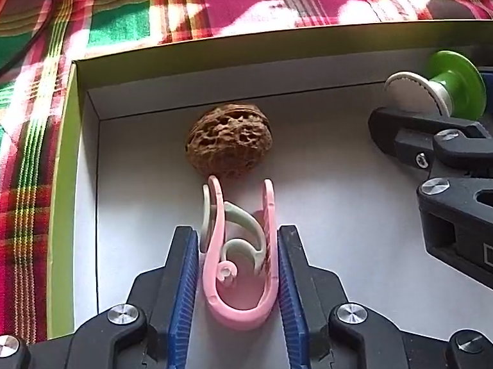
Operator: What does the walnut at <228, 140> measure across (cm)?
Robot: 2.9 centimeters or so.
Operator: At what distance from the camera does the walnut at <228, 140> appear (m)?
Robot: Depth: 0.126 meters.
